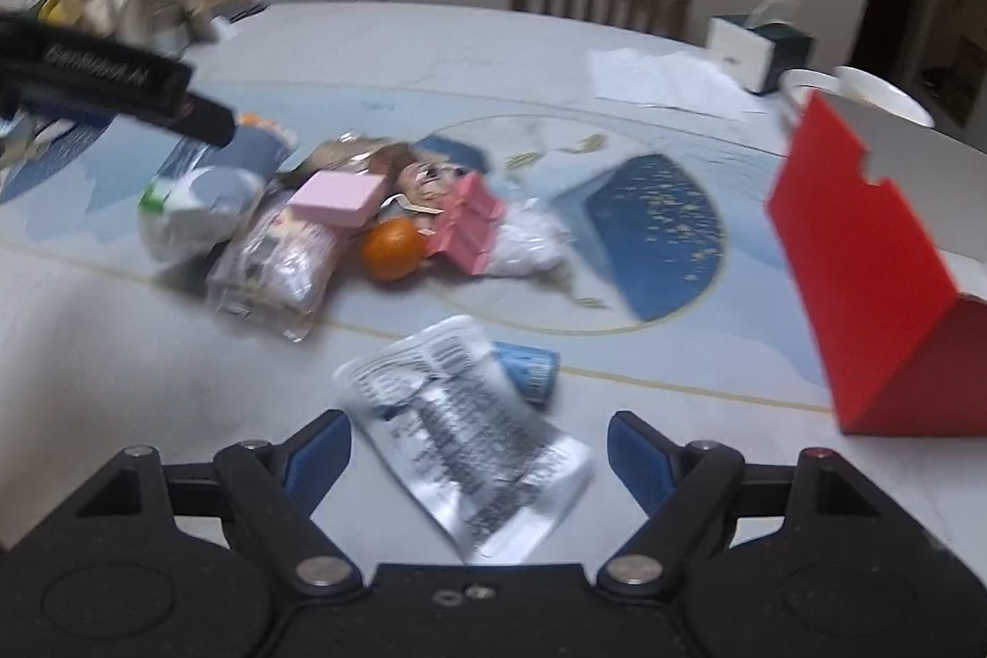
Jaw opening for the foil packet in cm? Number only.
6.2
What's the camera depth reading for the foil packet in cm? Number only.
20.7
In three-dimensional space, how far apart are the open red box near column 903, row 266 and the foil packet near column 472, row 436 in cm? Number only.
21.5
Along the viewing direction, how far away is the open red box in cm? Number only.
19.0
